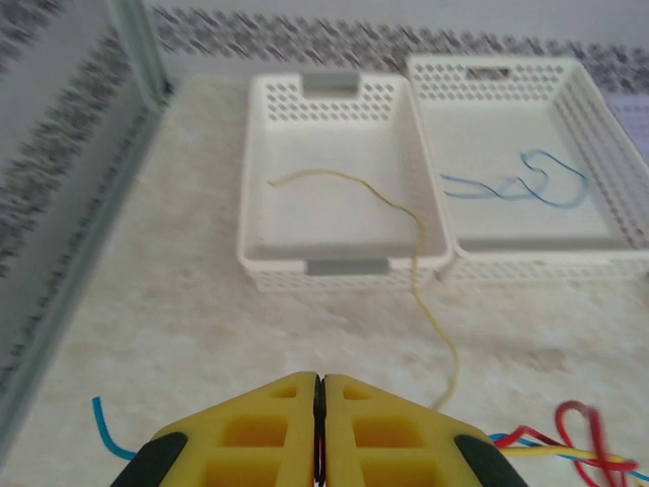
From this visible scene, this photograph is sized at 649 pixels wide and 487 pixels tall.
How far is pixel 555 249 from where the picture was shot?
48.8cm

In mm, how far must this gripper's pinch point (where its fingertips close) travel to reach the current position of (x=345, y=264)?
285

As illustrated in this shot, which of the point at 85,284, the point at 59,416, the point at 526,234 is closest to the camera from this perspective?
the point at 59,416

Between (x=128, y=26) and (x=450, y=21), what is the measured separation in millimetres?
460

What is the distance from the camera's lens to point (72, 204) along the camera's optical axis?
509mm

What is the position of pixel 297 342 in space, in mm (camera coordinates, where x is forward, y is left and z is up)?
(421, 21, -101)

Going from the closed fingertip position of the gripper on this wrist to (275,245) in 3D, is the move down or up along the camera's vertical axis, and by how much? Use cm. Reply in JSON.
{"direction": "up", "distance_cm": 3.6}

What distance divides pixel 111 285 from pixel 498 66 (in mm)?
594

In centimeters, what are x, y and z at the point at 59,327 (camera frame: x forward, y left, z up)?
(46.2, 30.2, -9.4)

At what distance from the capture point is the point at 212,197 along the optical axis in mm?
523

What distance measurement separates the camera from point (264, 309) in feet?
1.44

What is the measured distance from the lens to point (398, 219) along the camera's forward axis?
504 mm

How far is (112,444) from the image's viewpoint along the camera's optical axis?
1.195ft

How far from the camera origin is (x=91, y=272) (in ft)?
1.51

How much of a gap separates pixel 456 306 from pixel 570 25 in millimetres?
424

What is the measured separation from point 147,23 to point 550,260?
628mm

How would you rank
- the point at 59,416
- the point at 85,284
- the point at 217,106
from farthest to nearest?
1. the point at 217,106
2. the point at 85,284
3. the point at 59,416

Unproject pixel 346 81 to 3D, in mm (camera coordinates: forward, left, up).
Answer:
(534, -38, 222)

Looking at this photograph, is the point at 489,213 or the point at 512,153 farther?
the point at 512,153

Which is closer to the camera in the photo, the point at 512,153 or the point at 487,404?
the point at 487,404

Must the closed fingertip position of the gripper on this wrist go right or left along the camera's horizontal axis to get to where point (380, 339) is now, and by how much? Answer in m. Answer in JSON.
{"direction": "right", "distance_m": 0.066}

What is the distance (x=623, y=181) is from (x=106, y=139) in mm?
689

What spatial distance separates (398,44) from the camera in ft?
1.92

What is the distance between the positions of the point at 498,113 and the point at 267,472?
673 mm

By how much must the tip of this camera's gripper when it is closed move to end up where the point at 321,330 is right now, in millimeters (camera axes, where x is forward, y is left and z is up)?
(335, -4, -55)

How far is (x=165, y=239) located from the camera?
485 millimetres

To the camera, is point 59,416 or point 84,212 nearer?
point 59,416
